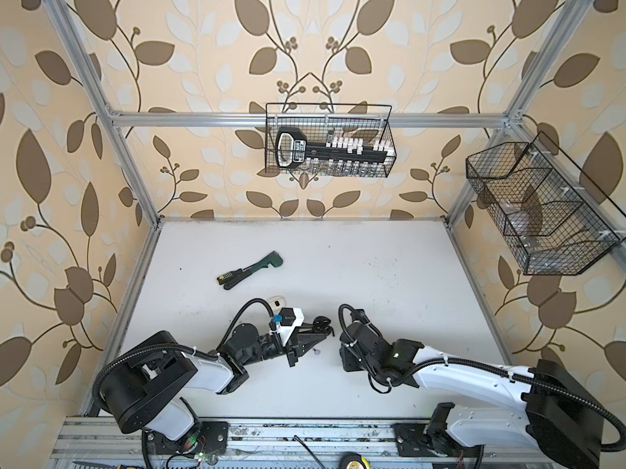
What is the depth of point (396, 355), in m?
0.61
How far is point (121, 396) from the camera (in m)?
0.44
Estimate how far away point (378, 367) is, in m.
0.63
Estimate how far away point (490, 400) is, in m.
0.48
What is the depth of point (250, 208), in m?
1.22
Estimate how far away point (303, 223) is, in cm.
122.8
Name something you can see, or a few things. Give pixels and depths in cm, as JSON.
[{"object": "green black rivet tool", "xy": [274, 260], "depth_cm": 108.6}]
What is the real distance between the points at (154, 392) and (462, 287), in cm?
98.2
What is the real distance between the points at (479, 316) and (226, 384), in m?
0.80
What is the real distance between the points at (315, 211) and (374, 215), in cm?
23.8
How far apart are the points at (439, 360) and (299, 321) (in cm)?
27.1
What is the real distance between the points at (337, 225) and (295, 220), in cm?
17.0
